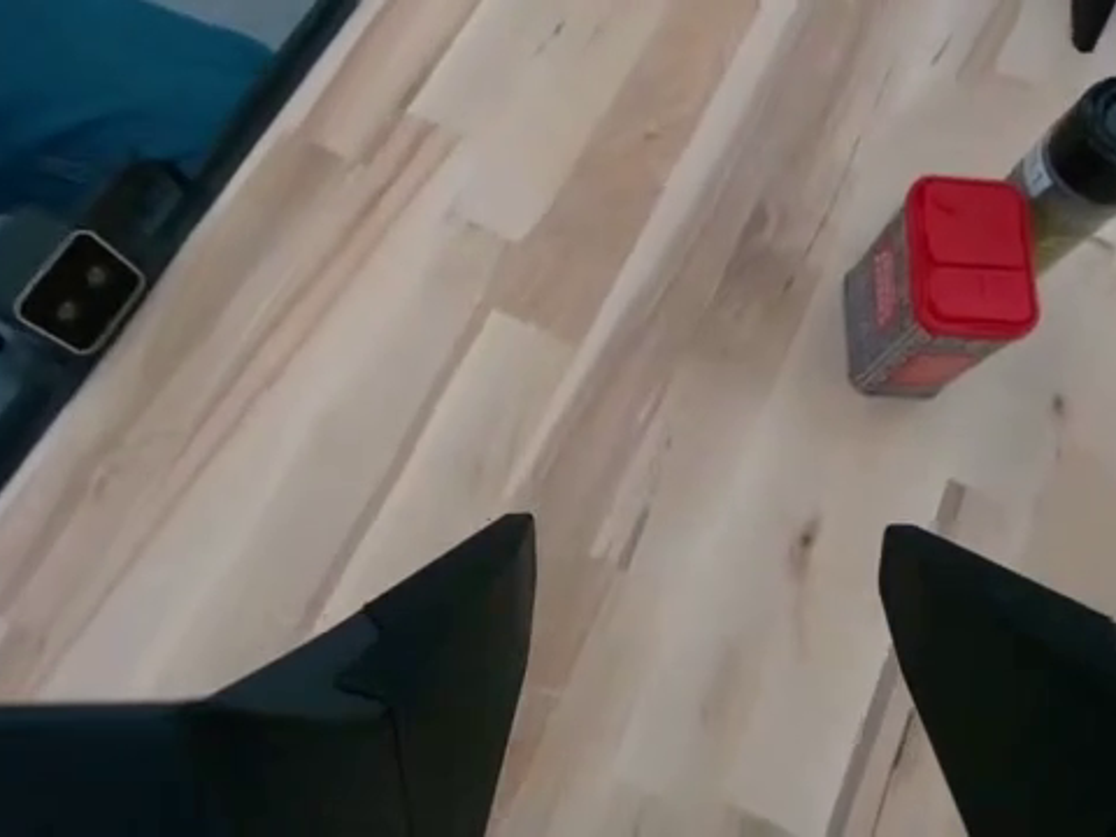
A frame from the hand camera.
how wide would u say the lid at column 968, row 212 is
No need to be exact.
about 0.05 m

